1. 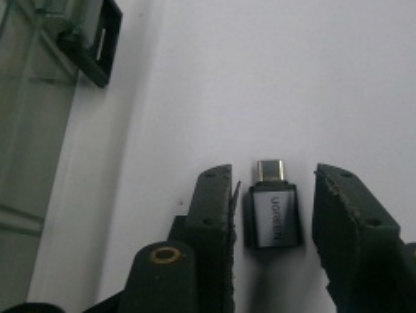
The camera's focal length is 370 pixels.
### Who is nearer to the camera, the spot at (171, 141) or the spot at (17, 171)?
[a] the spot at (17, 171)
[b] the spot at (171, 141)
[a] the spot at (17, 171)

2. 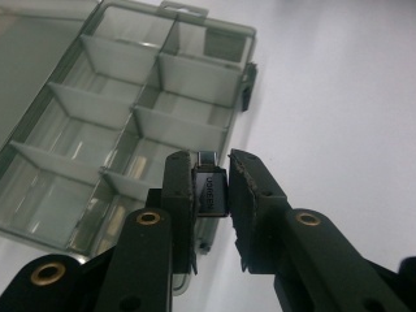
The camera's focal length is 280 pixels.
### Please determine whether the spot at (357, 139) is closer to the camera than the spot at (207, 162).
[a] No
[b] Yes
[a] No

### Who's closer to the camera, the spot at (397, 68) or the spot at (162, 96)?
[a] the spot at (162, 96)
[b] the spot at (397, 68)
[a] the spot at (162, 96)

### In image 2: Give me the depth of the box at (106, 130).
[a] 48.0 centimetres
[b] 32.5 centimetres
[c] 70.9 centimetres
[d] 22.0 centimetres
[d] 22.0 centimetres

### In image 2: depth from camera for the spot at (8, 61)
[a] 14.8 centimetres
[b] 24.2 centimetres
[b] 24.2 centimetres

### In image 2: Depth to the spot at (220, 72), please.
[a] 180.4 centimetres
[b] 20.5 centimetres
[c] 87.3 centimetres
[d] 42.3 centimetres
[b] 20.5 centimetres

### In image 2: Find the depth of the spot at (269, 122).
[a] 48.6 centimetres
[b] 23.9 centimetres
[b] 23.9 centimetres

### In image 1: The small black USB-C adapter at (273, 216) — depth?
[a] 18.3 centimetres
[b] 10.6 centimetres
[b] 10.6 centimetres

